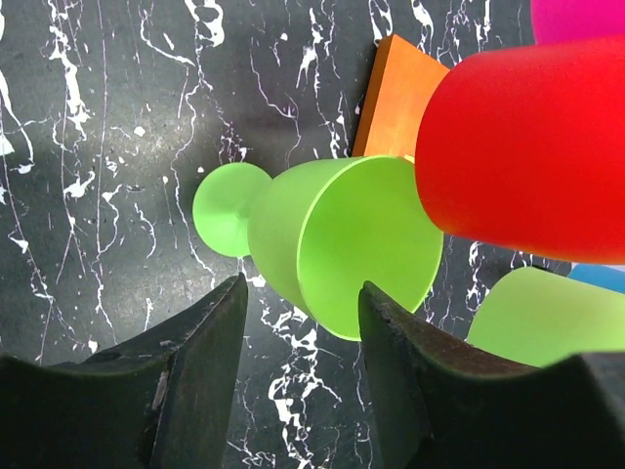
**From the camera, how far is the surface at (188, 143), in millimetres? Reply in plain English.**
Along the camera's viewing axis, the surface at (188, 143) is 279 millimetres out.

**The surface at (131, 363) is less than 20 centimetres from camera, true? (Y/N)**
Y

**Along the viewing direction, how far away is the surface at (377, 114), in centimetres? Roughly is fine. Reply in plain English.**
The camera is separated from the surface at (377, 114) by 34 centimetres.

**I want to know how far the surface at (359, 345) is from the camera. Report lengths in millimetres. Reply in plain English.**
The camera sees the surface at (359, 345) at a depth of 397 millimetres.

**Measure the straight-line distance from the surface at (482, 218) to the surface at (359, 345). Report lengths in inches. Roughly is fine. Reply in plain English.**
Between the surface at (482, 218) and the surface at (359, 345), the distance is 11 inches.

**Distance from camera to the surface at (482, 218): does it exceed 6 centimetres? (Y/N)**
Y

